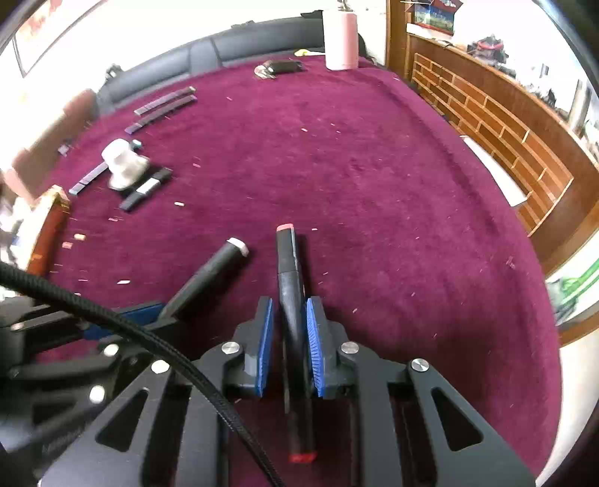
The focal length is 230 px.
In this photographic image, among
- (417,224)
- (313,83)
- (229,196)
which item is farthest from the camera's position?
(313,83)

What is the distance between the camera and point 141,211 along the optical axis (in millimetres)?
207

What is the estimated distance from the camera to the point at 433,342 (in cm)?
11.5

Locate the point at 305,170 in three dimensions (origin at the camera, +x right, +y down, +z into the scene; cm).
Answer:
(1.7, -7.0, 20.6)

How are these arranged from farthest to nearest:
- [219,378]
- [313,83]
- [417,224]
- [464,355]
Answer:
[313,83] → [417,224] → [464,355] → [219,378]

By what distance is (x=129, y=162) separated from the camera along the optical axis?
0.660 ft

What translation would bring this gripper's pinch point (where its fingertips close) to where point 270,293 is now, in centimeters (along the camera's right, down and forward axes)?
(-1.2, -0.6, 1.9)

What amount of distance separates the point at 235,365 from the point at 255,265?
0.09m

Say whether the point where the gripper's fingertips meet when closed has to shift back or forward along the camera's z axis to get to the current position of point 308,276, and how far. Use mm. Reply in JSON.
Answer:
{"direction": "forward", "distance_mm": 22}

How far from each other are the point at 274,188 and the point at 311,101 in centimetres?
19.0

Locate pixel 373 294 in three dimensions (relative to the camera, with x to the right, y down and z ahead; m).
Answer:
(0.055, 0.031, 0.139)

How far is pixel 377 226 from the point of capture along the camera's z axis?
6.50 inches

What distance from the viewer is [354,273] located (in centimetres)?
14.8

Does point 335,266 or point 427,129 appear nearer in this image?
point 335,266

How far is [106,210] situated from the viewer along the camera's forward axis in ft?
0.72

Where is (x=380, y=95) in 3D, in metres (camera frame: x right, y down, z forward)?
(0.147, -0.237, 0.286)

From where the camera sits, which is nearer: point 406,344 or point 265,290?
point 406,344

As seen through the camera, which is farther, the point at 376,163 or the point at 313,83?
the point at 313,83

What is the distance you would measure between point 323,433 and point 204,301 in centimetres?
11.5

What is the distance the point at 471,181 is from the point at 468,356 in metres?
0.17

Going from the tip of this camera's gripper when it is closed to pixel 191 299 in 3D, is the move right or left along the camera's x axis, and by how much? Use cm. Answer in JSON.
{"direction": "left", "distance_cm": 6.3}

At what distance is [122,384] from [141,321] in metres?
0.05

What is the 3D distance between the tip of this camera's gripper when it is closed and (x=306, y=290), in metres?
0.02

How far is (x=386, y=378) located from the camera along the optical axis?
66mm

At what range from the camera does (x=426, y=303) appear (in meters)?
0.13

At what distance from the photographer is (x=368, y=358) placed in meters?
0.07

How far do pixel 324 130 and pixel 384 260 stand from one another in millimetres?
172
